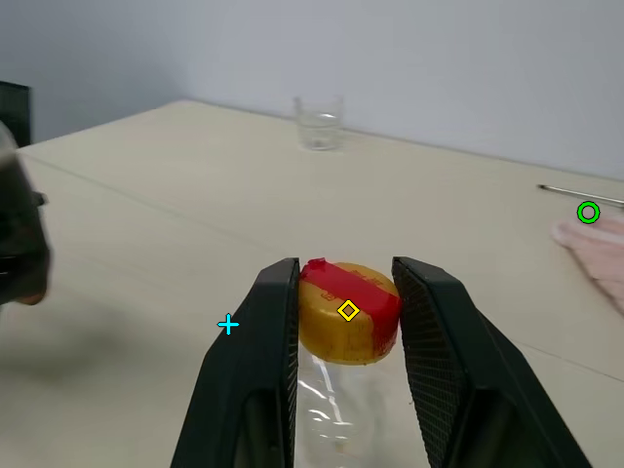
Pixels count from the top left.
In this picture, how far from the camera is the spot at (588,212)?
Approx. 19.2 inches.
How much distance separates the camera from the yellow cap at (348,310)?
Approx. 3.3 inches.
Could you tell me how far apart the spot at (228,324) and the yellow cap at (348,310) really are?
Approx. 1.1 inches.
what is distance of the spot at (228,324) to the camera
Approx. 2.7 inches.
